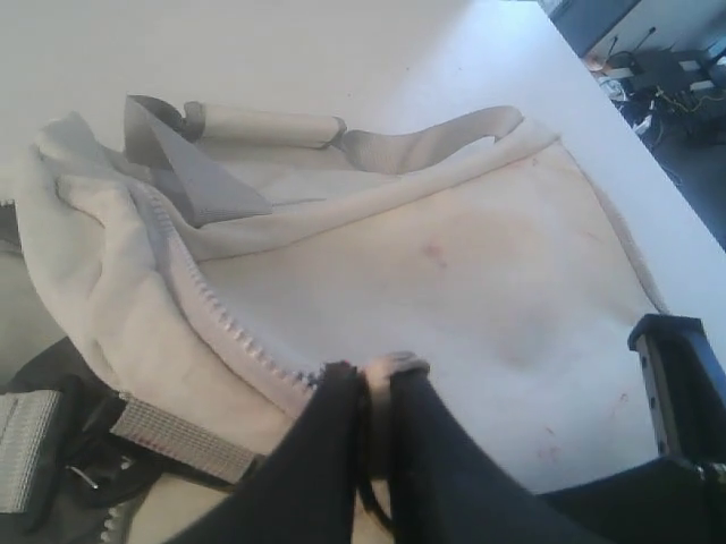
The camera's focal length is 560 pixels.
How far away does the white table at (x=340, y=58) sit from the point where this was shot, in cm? Approximately 57.9 cm
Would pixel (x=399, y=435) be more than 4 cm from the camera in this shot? Yes
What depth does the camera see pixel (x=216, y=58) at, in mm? Approximately 495 mm
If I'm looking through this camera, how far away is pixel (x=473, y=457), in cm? Approximately 8.0 cm
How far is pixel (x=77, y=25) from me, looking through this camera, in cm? Approximately 44.7 cm
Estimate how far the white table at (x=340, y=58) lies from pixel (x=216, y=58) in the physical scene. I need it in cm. Approximately 13.9 cm
